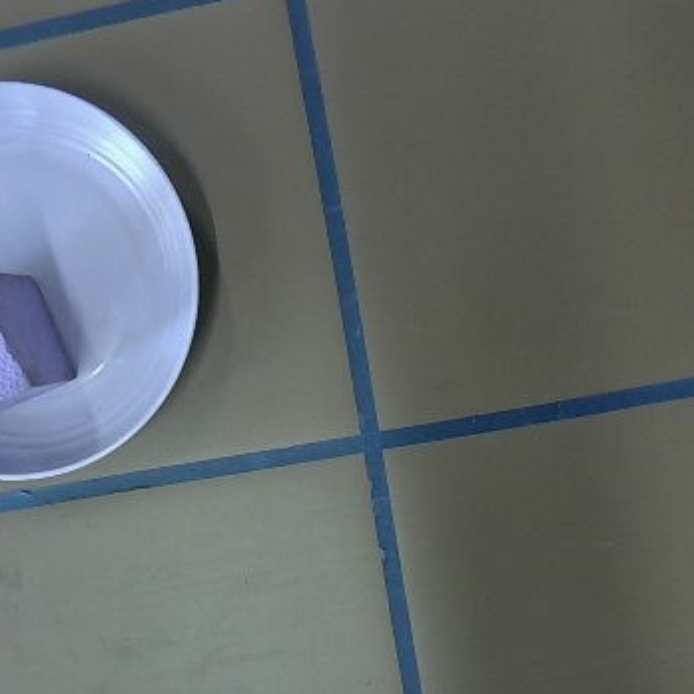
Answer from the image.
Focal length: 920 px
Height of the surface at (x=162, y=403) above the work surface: 24 mm.
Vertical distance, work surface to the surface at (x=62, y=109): 19 mm.
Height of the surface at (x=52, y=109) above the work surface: 18 mm.
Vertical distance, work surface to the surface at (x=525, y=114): 0 mm.
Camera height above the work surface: 482 mm.
